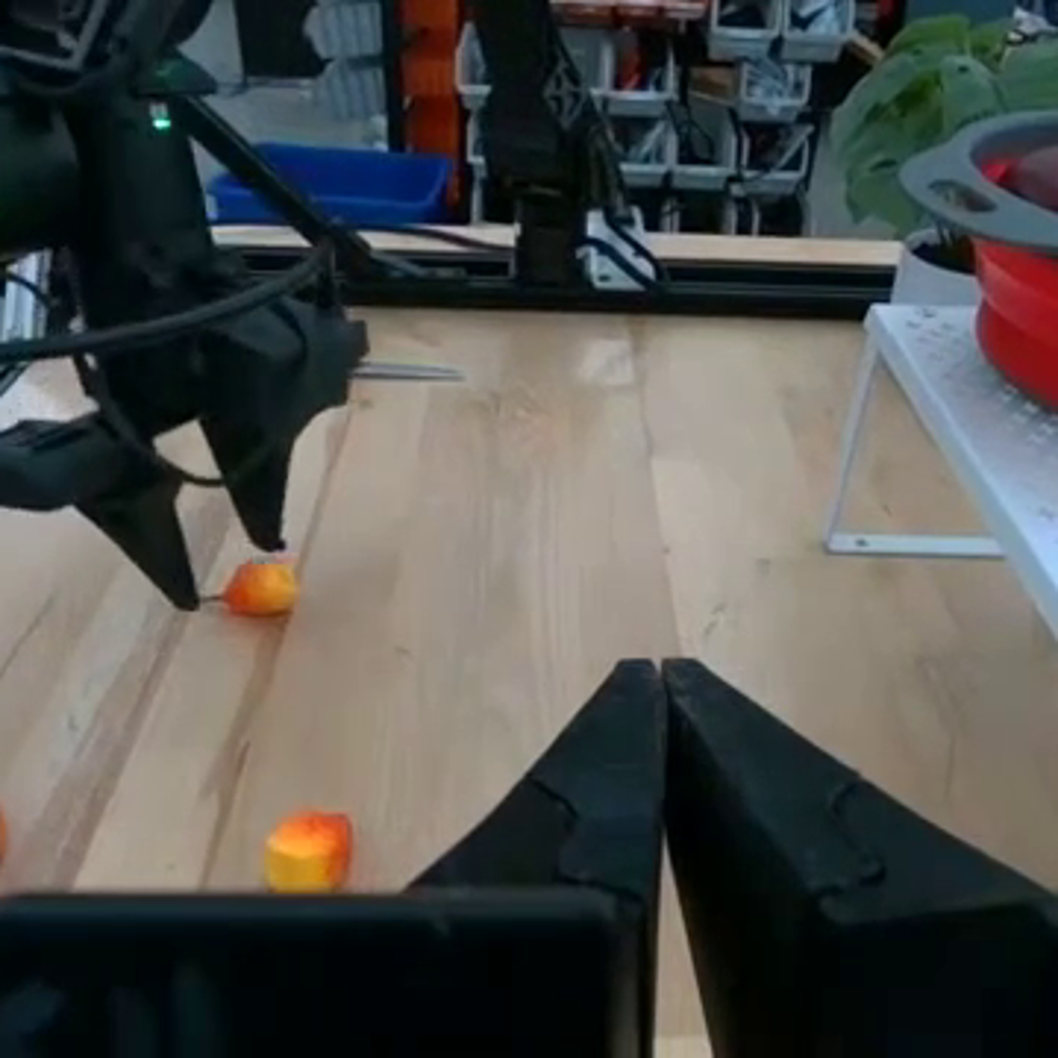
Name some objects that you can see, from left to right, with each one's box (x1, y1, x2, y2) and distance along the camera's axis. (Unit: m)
blue plastic bin: [209, 144, 453, 223]; 2.388 m
orange toy vegetable: [264, 811, 353, 893]; 0.325 m

